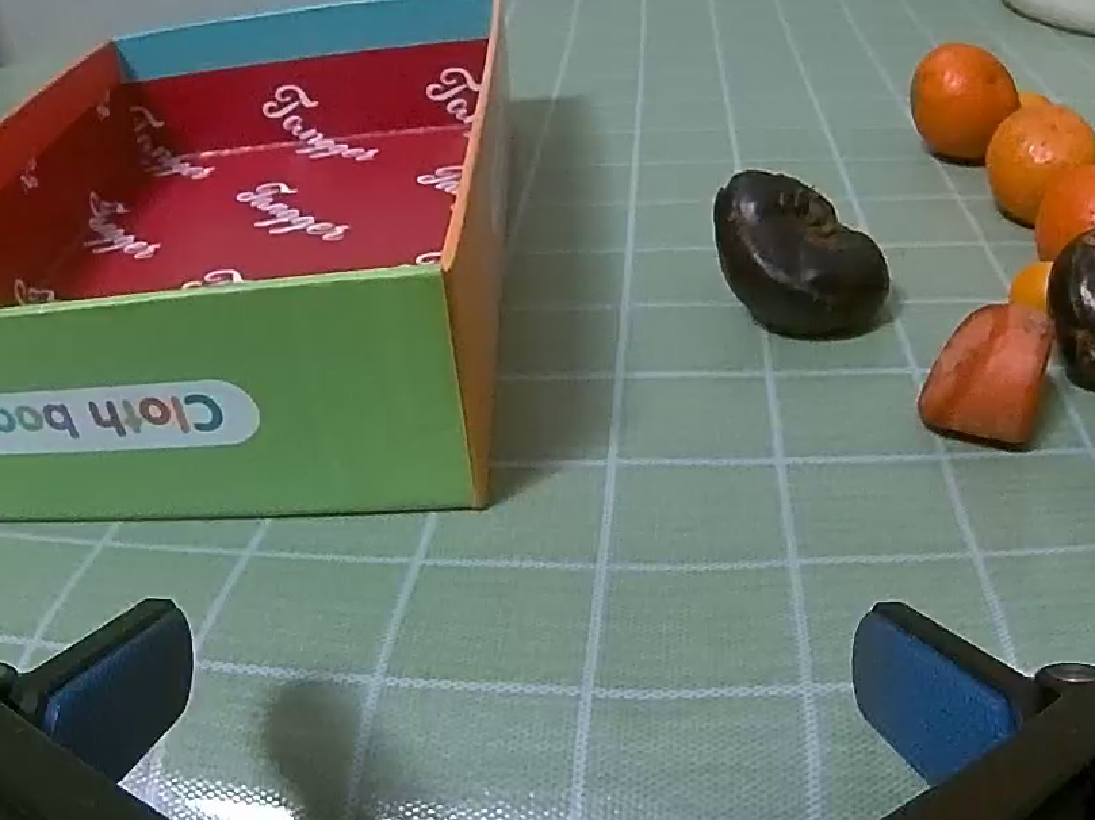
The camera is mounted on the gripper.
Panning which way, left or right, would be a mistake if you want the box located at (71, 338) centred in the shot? Right.
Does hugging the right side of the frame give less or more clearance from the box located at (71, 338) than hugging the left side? More.
